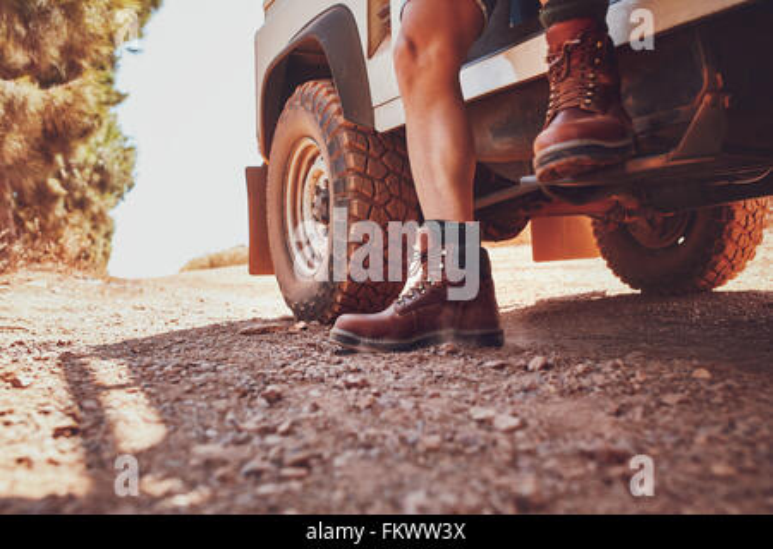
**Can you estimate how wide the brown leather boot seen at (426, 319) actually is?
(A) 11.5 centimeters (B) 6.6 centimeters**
(A)

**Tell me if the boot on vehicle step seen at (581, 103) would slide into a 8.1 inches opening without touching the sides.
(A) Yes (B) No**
(A)

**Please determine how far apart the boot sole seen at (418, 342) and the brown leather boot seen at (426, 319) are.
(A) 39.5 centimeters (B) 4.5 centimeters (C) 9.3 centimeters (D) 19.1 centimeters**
(B)

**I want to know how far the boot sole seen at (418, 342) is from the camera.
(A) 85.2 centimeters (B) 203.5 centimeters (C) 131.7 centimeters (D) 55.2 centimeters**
(C)

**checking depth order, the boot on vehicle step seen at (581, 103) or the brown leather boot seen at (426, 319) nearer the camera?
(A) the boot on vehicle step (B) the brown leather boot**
(A)

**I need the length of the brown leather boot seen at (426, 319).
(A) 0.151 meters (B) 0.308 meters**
(B)

